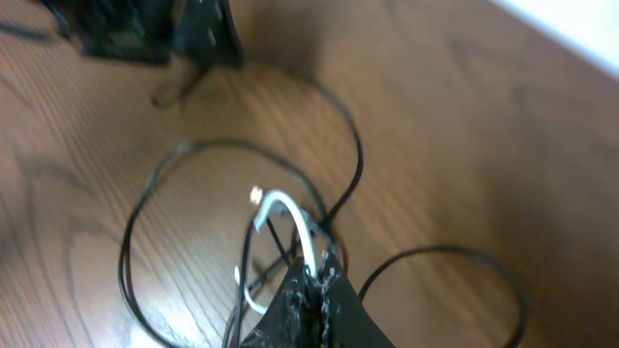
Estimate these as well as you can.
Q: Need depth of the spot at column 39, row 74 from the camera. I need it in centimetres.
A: About 38.6 centimetres
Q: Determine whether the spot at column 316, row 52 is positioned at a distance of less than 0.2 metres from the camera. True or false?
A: False
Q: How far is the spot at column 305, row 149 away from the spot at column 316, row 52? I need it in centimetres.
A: About 13.1 centimetres
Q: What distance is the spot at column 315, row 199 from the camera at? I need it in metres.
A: About 0.322 metres
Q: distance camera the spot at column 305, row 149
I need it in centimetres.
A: About 34.2 centimetres
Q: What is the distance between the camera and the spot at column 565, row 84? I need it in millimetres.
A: About 363 millimetres
